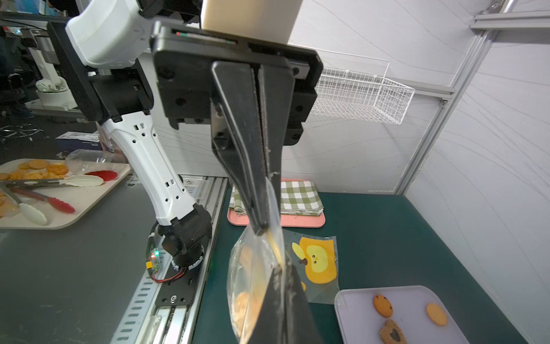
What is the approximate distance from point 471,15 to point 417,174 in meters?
0.492

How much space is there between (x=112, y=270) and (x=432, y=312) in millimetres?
739

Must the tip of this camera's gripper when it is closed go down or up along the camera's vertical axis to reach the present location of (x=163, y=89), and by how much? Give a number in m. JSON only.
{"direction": "up", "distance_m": 0.094}

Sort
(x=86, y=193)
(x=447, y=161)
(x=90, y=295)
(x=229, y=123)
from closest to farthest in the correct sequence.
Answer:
(x=229, y=123)
(x=90, y=295)
(x=86, y=193)
(x=447, y=161)

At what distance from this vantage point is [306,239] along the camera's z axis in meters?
0.574

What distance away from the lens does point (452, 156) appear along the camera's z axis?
650 millimetres

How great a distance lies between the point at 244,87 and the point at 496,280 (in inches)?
30.93

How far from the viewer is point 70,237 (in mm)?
464

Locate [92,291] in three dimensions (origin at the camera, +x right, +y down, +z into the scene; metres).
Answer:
(-0.382, 0.232, 0.387)

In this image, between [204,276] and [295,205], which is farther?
[295,205]

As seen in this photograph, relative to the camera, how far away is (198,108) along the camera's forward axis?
0.132 metres

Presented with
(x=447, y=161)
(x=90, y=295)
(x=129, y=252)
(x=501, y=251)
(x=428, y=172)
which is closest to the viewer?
(x=90, y=295)

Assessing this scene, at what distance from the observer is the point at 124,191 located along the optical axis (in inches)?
23.96

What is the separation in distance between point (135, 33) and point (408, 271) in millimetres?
756

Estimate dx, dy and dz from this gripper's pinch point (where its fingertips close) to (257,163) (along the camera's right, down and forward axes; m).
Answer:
(-0.013, -0.053, 0.006)

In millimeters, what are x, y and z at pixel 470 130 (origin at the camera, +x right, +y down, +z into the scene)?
(588, -106, 602)

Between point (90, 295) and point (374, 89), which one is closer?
point (90, 295)

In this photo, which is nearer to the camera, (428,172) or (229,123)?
(229,123)

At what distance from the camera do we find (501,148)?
522mm

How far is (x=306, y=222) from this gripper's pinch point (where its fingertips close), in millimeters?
541

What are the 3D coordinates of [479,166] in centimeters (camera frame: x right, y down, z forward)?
(58.2, -0.3, 56.9)

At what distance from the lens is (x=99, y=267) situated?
0.424 metres

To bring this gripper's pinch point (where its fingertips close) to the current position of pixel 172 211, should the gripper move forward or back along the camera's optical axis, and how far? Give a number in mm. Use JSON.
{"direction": "forward", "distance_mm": 266}

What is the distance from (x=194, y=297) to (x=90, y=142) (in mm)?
628

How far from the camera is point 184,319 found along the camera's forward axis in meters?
0.374

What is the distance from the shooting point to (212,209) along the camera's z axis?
0.605m

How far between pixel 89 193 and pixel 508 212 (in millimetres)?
1148
